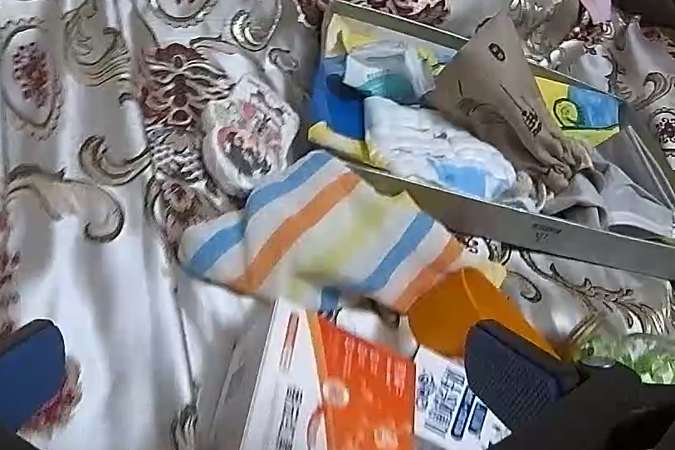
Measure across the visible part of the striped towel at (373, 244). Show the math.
True size ~ 12.2 cm
Endpoints: (241, 211), (457, 265)
Size in the image = sqrt((457 - 241)**2 + (265 - 211)**2) = 223 px
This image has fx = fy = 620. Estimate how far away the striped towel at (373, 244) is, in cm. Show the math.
Distance = focal length * true size / size in the image = 620 * 12.2 / 223 = 33.9 cm
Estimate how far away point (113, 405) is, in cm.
24.0
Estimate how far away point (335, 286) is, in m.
0.322
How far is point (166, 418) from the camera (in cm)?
24.2
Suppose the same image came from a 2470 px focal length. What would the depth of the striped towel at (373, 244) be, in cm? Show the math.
Distance = focal length * true size / size in the image = 2470 * 12.2 / 223 = 135.1 cm
